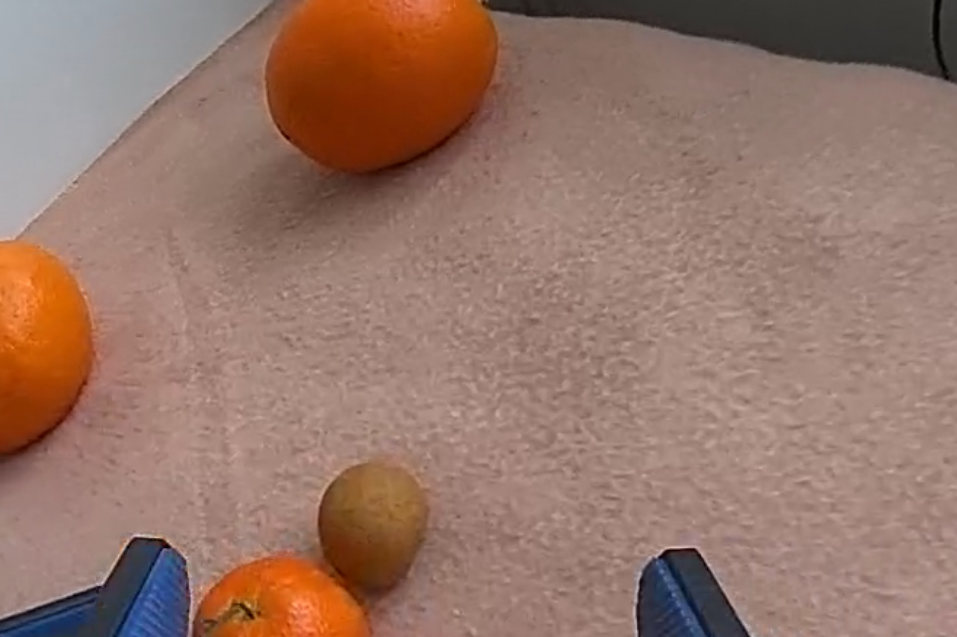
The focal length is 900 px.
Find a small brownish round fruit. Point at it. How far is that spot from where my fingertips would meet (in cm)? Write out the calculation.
Where the fingertips would meet: pixel (413, 581), depth ≈ 12.9 cm
Small brownish round fruit: pixel (370, 514), depth ≈ 18.9 cm
Ahead = object depth - fingertip depth = 18.9 - 12.9 = 6.0 cm
Right of the fingertips ≈ -0.9 cm
Down from the fingertips ≈ 0.2 cm
Distance = √(ahead² + right² + down²) = √(6.0² + (-0.9)² + 0.2²) = 6.1 cm
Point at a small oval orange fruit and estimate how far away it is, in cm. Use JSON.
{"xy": [281, 631], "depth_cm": 17.0}
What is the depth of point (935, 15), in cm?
31.7
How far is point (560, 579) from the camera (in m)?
0.18
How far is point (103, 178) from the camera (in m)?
0.35
